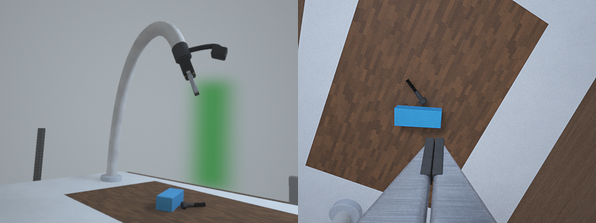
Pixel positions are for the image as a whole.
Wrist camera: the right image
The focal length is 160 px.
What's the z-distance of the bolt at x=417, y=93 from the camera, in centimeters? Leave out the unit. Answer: 39.3
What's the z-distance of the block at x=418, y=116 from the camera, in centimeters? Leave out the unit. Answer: 38.8
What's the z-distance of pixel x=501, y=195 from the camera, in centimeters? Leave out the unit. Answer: 51.8
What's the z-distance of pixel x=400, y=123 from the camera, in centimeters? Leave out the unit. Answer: 39.0
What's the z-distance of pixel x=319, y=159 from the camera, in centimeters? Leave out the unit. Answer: 44.2
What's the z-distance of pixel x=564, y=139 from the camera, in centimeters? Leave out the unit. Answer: 151.0
